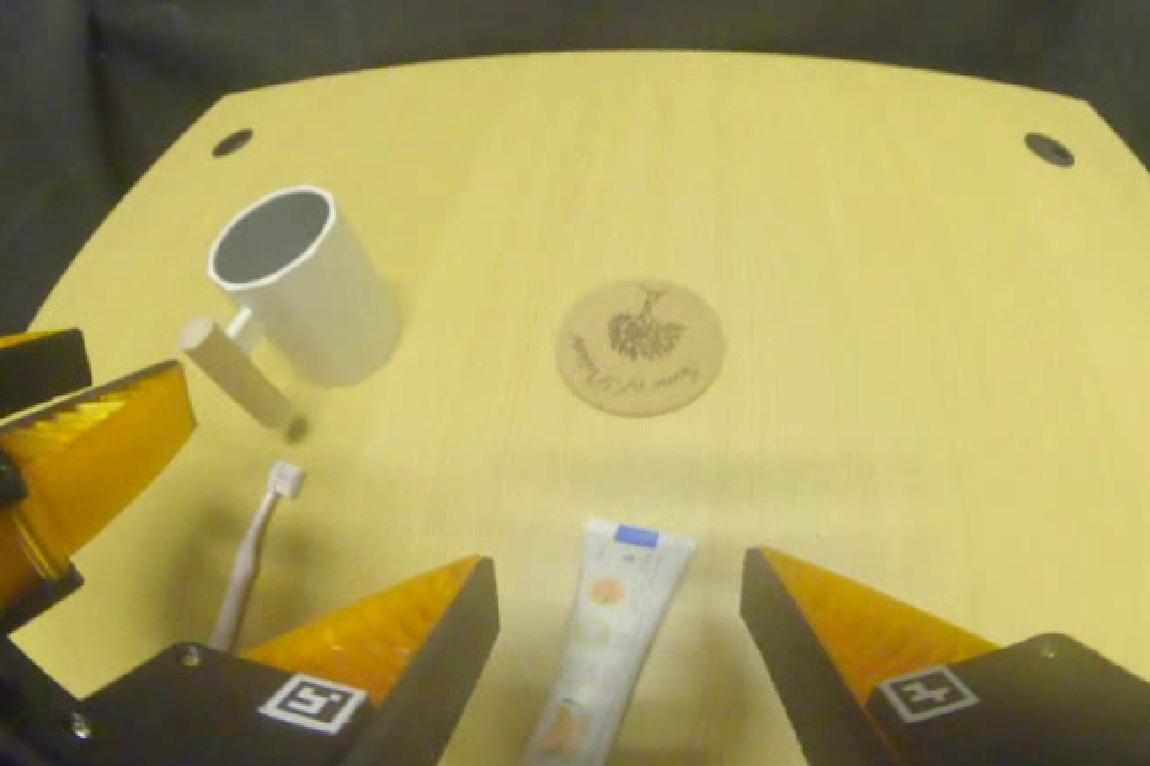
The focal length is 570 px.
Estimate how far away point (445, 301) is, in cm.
34.8
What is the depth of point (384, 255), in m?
0.381
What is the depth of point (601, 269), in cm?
36.4
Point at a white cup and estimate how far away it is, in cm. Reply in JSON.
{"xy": [288, 239], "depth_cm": 28.0}
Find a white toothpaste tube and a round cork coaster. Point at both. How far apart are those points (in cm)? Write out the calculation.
White toothpaste tube: pixel (637, 558), depth ~ 22.1 cm
Round cork coaster: pixel (637, 345), depth ~ 31.8 cm
Gap across the image ~ 9.7 cm
Depth gap = 31.8 - 22.1 = 9.7 cm
Distance = sqrt(gap across the image**2 + depth gap**2) = sqrt(9.7**2 + 9.7**2) = 13.7 cm
